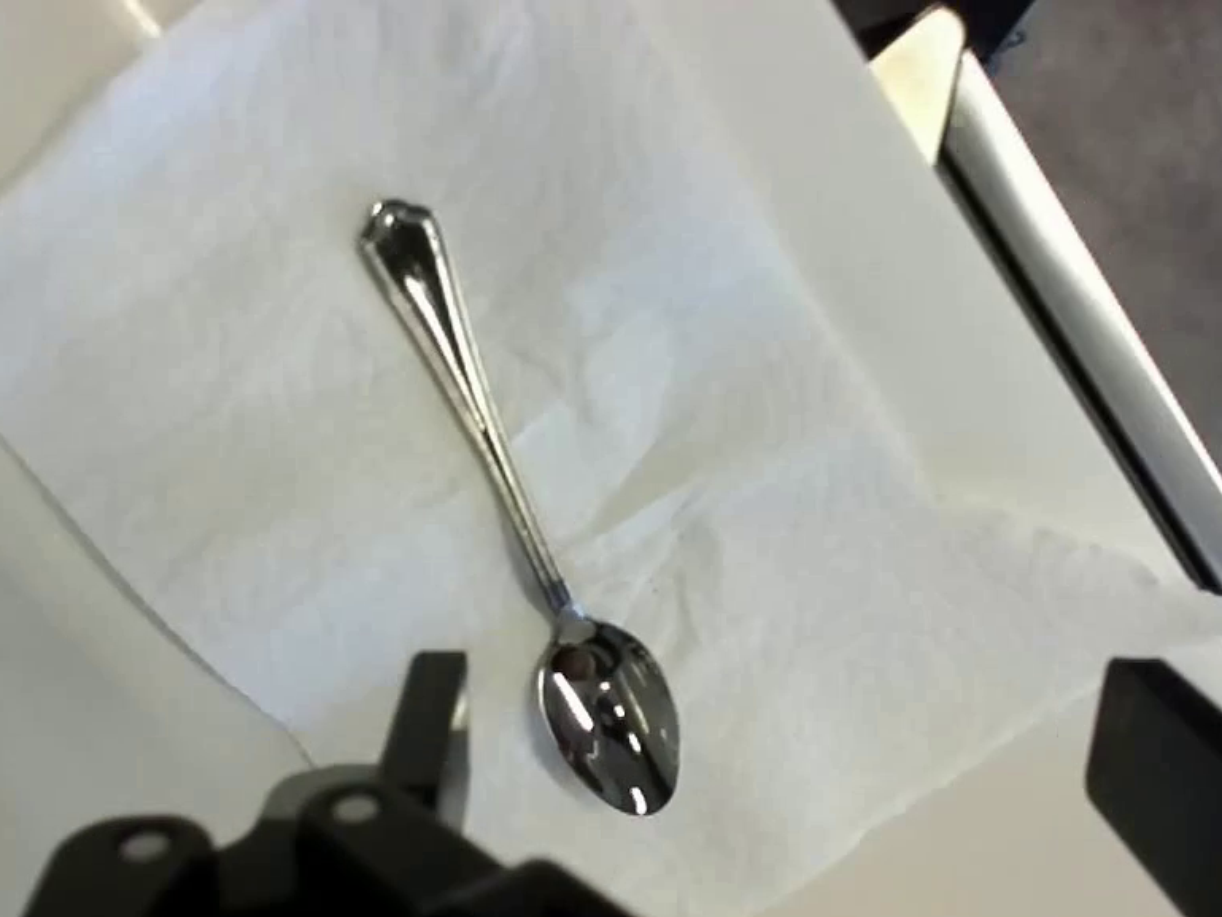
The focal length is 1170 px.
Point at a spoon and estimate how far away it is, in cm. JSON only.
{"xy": [603, 693], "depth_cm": 31.5}
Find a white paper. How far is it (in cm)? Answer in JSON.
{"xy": [150, 315], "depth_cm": 27.7}
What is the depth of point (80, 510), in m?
0.291
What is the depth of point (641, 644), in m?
0.314
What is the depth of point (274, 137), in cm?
26.8
